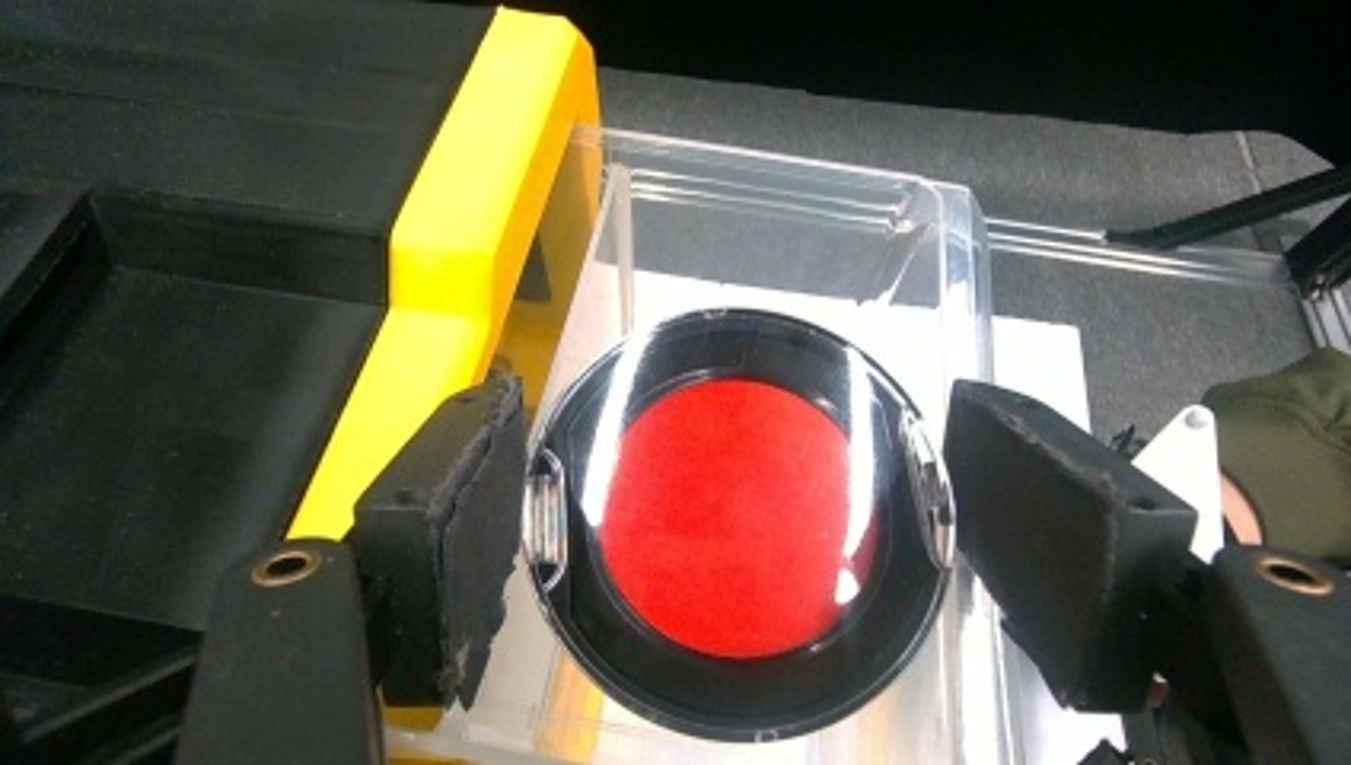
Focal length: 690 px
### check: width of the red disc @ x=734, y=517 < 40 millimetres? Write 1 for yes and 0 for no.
1

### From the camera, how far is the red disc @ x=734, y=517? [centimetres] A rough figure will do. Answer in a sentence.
The red disc @ x=734, y=517 appears at a camera distance of 9 centimetres.

